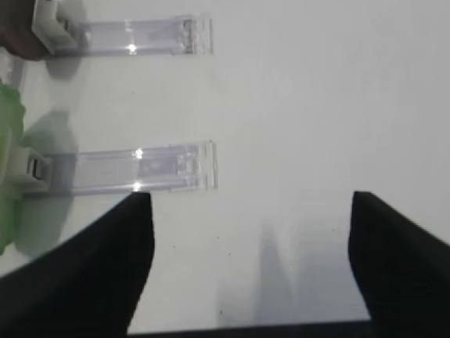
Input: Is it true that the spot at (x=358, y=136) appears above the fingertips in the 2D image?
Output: yes
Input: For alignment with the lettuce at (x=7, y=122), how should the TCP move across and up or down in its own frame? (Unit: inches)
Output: 6.7 inches to the left, then 0.8 inches down
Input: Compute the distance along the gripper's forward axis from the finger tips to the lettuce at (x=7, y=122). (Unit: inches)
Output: 5.9 inches
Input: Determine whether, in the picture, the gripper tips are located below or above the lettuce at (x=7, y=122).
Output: below
